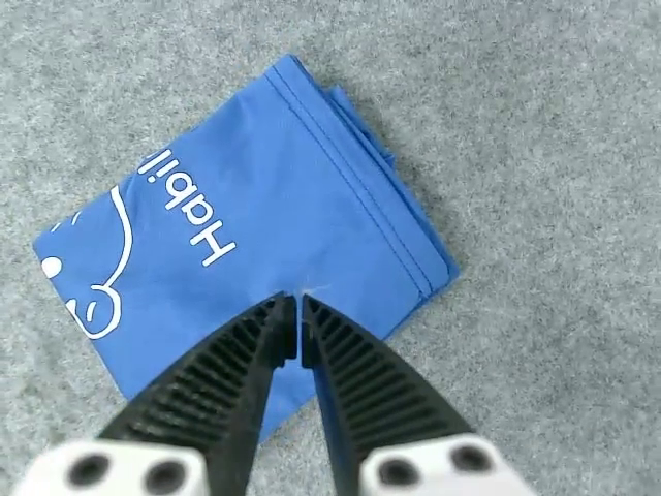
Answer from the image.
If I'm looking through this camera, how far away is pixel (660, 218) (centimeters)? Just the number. 24.8
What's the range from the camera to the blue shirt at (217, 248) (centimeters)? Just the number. 24.1
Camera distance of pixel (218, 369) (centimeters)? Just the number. 10.1
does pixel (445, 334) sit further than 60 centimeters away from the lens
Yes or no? no
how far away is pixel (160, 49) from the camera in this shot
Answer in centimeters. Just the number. 26.7
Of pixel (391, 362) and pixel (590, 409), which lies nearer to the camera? pixel (391, 362)
